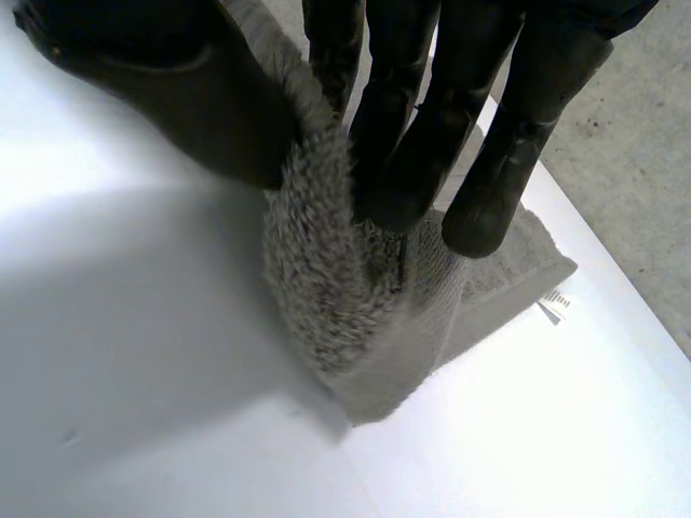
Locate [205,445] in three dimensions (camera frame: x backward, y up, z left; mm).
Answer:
(-119, -54, 38)

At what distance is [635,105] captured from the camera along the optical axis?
0.51 metres

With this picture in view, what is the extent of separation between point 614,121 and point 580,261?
0.20 meters

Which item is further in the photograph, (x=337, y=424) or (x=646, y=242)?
(x=646, y=242)

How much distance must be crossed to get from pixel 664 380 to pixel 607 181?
0.835ft

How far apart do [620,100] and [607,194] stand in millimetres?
115

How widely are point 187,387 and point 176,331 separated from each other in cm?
1.8

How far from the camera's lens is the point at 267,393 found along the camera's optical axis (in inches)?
5.47

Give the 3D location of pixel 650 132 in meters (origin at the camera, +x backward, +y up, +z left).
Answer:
(-0.504, 0.148, -0.369)

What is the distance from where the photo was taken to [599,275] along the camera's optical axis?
474mm

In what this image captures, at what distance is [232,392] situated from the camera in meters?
0.13

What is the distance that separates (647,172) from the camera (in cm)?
51.3

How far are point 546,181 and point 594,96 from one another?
0.12 meters

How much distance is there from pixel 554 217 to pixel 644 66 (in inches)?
8.18

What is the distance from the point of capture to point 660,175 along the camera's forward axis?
1.660 feet

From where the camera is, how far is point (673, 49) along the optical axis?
0.48m

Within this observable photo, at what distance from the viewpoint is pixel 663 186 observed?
506 millimetres

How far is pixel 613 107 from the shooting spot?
0.52 m

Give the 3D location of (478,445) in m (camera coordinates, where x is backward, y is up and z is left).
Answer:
(-0.188, -0.085, -0.061)

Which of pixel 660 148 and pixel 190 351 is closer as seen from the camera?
pixel 190 351

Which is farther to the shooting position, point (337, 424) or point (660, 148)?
point (660, 148)
